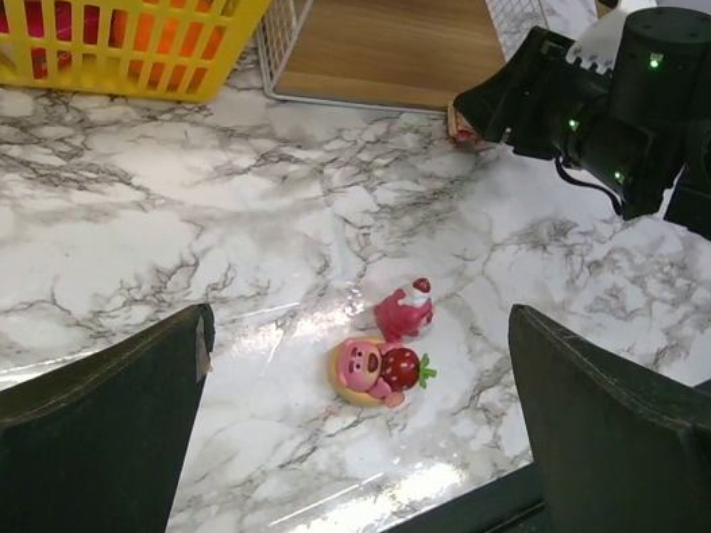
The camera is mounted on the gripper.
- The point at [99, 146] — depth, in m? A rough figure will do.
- Somewhere near 0.40 m.
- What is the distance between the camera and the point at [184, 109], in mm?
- About 433 mm.
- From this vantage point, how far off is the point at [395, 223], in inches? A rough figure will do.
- It's about 19 in away.
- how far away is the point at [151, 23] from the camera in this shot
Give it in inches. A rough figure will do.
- Roughly 13 in.
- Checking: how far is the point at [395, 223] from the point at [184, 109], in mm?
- Straight line: 204 mm.
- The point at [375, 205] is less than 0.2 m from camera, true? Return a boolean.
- False
